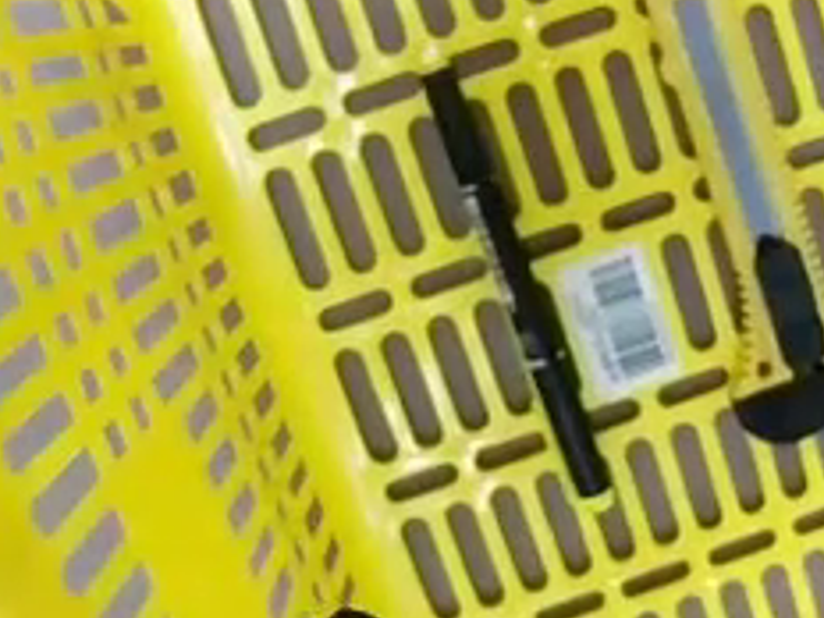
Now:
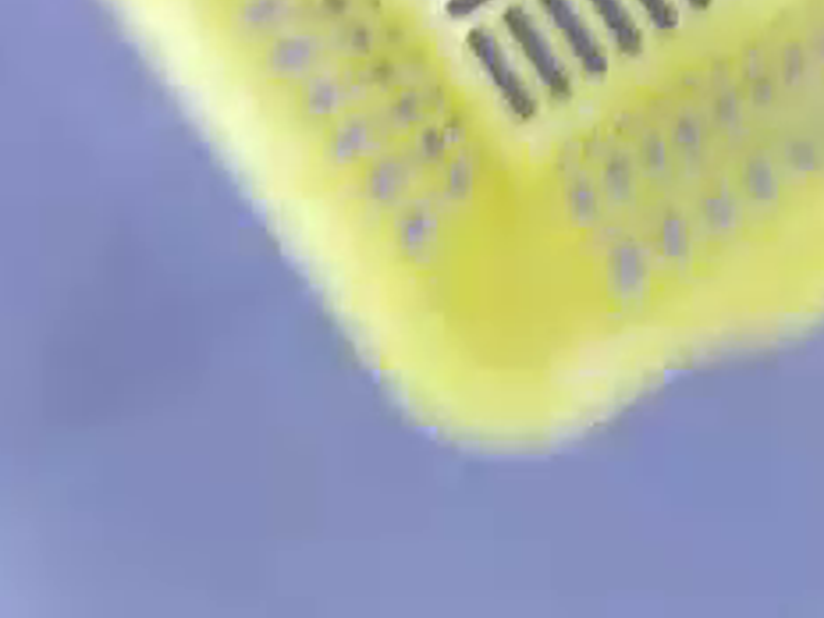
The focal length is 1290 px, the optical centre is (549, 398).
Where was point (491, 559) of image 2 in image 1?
out of view
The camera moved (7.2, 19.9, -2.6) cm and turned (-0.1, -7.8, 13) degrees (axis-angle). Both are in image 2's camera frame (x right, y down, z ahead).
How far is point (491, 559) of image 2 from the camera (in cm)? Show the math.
In image 1: out of view, so can't triangulate
Estimated depth ≈ 46.1 cm
